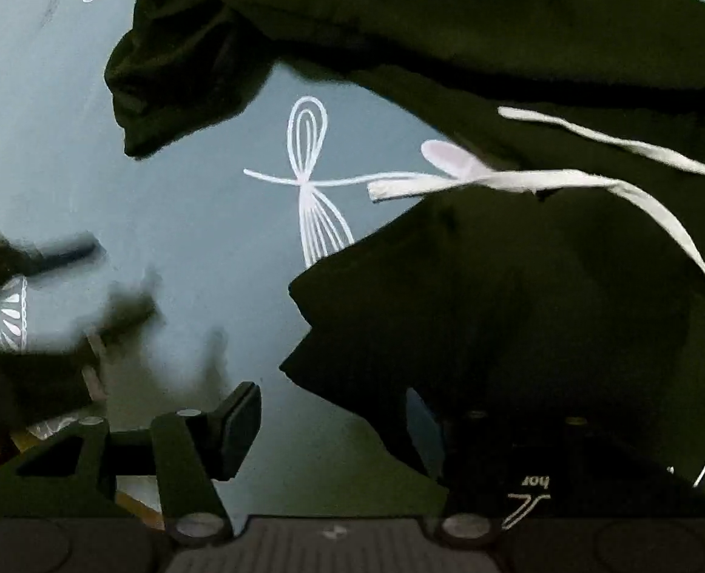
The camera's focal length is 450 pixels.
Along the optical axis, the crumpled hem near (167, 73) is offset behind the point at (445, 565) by 0.200 metres.
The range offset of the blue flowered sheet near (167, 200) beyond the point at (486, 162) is 0.065 metres.
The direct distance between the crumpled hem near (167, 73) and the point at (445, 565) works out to 0.292 metres.
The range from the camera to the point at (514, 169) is 0.224 metres.
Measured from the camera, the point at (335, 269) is 0.206 metres away.
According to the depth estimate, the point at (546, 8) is 0.210 metres from the camera.
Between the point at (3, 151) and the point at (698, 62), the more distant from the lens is the point at (3, 151).
